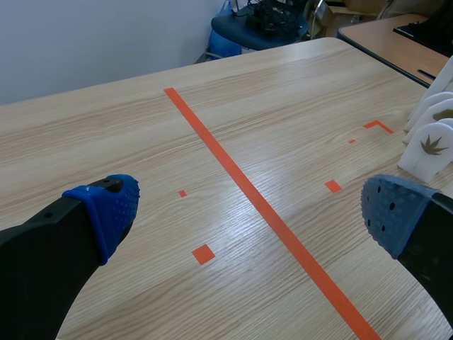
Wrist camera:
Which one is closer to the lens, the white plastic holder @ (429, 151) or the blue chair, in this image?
the white plastic holder
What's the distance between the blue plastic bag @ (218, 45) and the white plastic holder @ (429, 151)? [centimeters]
roughly 150.7 centimetres
